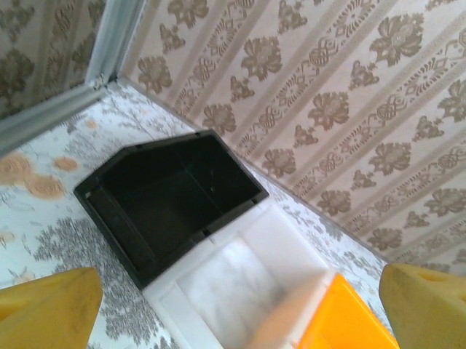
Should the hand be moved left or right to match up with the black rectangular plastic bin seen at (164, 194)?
I'm going with left.

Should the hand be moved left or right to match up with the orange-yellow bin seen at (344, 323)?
I'm going with right.

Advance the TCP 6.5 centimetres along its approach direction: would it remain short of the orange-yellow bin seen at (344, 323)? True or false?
True.

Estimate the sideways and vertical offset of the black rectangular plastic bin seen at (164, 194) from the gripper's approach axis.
Move 9.6 centimetres to the left and 11.4 centimetres down.

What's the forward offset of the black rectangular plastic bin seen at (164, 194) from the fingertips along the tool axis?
25.4 centimetres from the fingertips.

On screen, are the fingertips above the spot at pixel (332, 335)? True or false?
True.

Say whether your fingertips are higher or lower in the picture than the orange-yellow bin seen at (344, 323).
The fingertips are higher in the picture.

